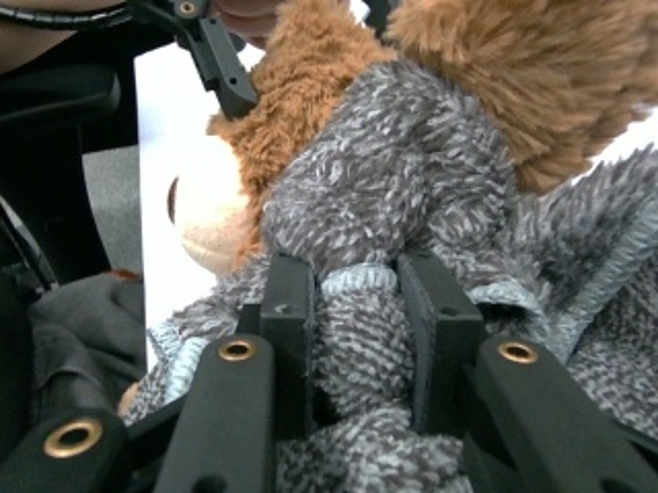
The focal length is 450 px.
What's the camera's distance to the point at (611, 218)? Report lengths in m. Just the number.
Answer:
0.104
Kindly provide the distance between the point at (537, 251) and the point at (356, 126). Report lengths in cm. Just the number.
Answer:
5.4
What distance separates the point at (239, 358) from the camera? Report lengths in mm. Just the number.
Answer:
67
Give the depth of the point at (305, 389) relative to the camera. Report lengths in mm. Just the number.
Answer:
75
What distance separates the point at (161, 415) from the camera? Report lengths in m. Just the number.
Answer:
0.067
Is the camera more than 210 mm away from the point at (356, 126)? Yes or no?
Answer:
no
